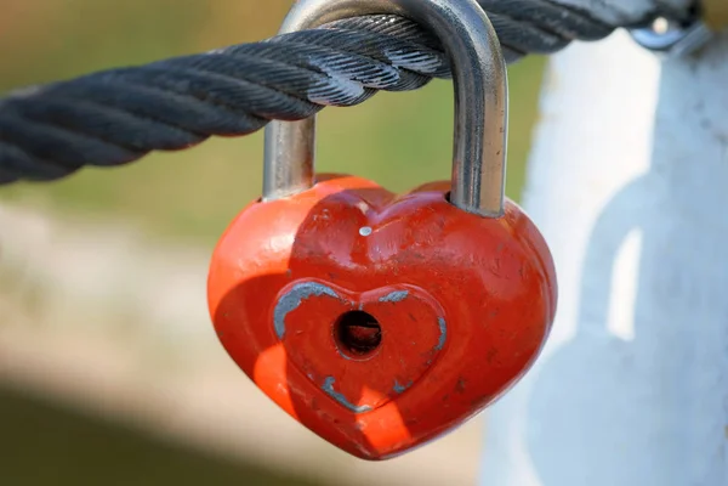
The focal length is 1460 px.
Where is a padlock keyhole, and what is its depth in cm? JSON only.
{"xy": [358, 333], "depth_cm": 24.2}
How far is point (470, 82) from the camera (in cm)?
22.5
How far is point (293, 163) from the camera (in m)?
0.243
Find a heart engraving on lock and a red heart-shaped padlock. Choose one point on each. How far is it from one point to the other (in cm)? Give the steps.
Heart engraving on lock: at (359, 339), depth: about 24.3 cm
Red heart-shaped padlock: at (381, 310), depth: about 23.4 cm
Gap across the image: about 0.6 cm
Depth gap = 24.3 - 23.4 = 0.9 cm
Distance = sqrt(gap across the image^2 + depth gap^2) = sqrt(0.6^2 + 0.9^2) = 1.1 cm
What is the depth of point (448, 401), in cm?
23.7
